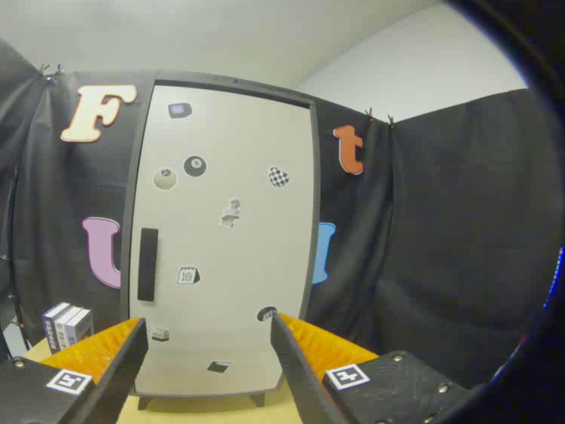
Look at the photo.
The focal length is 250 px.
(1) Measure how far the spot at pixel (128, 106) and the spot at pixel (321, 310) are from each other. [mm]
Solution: 1295 mm
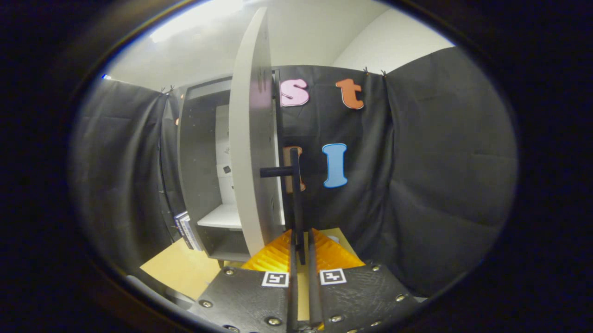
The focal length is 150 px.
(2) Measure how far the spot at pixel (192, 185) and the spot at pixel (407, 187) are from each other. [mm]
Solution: 1150 mm
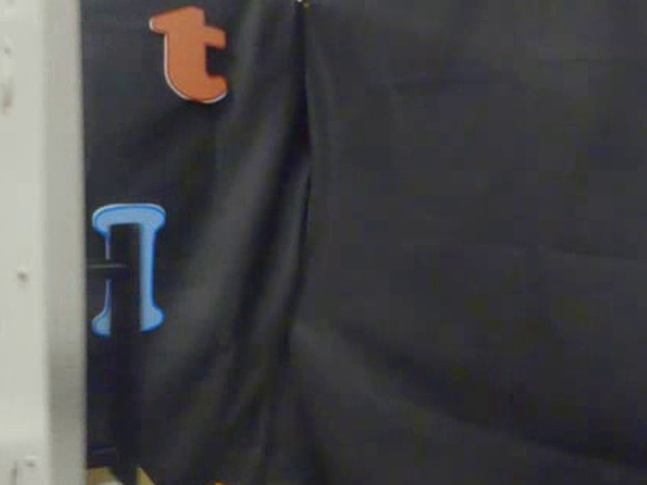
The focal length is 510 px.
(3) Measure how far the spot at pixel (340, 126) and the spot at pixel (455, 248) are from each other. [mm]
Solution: 425 mm
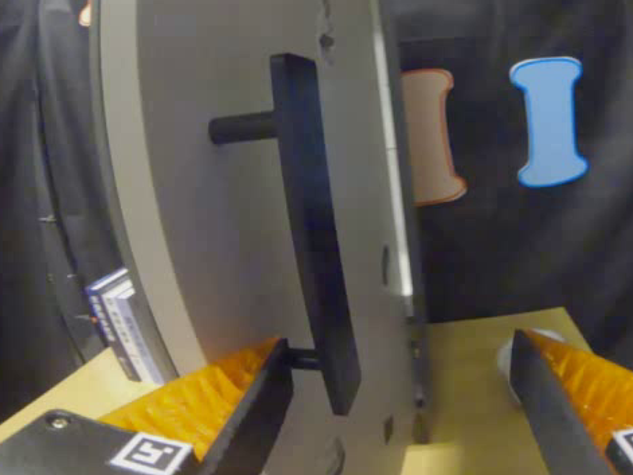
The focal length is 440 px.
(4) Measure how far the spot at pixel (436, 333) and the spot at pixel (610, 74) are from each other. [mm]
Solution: 755 mm
